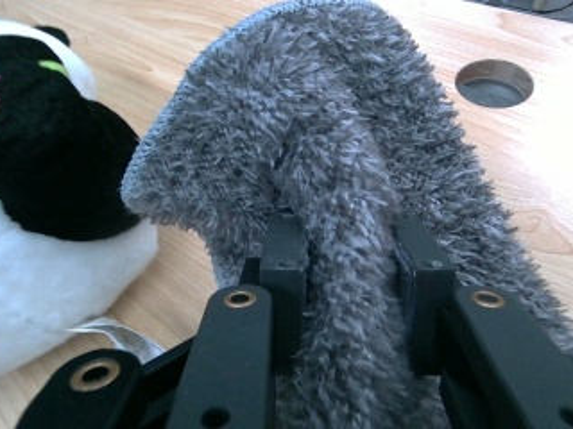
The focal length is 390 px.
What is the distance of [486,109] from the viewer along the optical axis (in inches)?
9.62

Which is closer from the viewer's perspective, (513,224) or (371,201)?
(371,201)

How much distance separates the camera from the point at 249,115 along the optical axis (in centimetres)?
8.9

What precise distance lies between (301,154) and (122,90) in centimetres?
29.0

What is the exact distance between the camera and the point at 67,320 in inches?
7.43

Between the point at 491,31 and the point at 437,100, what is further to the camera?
the point at 491,31

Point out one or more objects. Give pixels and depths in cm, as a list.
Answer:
- cloth (333,170): 8.3 cm

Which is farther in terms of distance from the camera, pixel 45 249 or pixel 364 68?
pixel 45 249

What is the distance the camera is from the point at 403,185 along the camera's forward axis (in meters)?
0.10

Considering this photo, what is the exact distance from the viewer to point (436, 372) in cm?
7.4

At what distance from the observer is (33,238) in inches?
6.32

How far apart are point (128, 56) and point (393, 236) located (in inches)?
13.64

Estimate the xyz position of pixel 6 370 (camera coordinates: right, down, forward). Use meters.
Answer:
(-0.132, 0.074, 0.191)

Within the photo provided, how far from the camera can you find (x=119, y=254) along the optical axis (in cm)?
19.1

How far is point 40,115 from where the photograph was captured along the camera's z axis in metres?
0.13

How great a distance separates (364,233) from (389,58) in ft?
0.16

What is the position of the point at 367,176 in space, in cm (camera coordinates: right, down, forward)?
(1.7, -0.8, 8.2)
